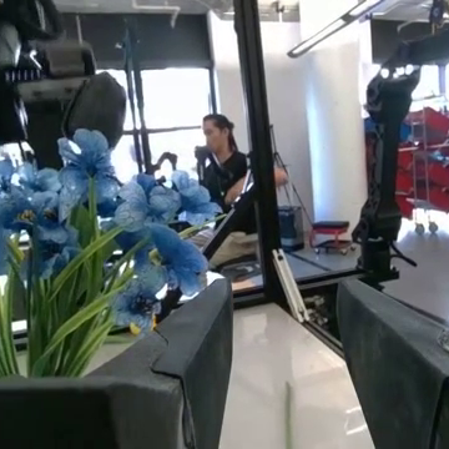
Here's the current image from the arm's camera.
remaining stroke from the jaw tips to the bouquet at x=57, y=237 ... 9 cm
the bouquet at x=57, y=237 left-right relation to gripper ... left
